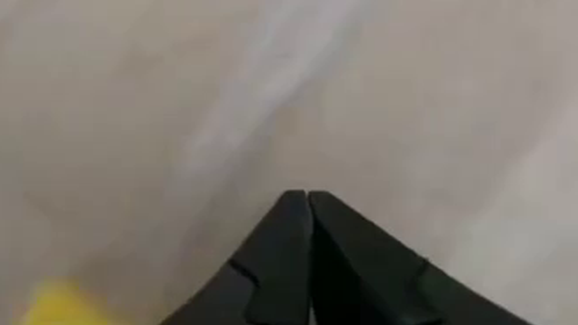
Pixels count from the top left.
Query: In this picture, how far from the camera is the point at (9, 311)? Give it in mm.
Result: 87 mm
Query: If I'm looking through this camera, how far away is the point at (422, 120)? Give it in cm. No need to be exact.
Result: 10 cm
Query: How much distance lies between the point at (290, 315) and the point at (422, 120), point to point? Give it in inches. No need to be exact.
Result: 2 in
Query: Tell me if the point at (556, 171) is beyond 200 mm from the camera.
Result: No
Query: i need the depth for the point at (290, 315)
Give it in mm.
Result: 62 mm
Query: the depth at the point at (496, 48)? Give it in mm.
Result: 99 mm
